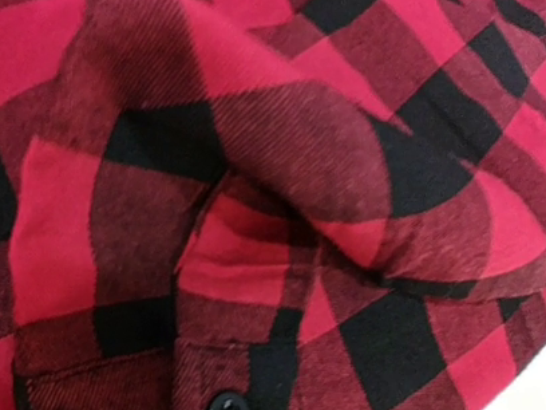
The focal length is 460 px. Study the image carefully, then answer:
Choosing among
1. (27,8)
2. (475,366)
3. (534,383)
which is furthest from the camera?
(534,383)

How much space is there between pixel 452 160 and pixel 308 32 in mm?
79

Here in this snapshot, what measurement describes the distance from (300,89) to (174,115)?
2.7 cm

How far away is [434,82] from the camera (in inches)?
7.02

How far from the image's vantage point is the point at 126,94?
0.298 ft

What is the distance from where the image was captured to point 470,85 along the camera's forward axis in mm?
183

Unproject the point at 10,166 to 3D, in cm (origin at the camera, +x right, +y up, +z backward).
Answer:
(-7.4, 1.2, -11.3)

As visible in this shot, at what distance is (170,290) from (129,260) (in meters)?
0.014

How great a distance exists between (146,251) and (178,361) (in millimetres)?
30

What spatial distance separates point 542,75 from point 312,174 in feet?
0.703

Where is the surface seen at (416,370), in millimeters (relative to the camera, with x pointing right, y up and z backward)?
(55, -60, -156)

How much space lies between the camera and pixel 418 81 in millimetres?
177

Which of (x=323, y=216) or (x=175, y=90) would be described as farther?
(x=323, y=216)

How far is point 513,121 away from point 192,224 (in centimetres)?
14.7

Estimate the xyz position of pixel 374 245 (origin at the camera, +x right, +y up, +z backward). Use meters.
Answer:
(0.028, -0.011, -0.123)

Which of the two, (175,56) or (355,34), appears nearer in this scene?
(175,56)

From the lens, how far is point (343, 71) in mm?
167

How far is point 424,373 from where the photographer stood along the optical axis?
0.157 metres

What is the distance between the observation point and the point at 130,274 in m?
0.109

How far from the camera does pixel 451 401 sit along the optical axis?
0.158 metres

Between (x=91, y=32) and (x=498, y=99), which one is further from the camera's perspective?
(x=498, y=99)

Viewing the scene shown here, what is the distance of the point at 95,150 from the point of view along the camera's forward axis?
9.8 centimetres

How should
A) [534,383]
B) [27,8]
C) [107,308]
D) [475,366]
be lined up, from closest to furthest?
[107,308]
[27,8]
[475,366]
[534,383]
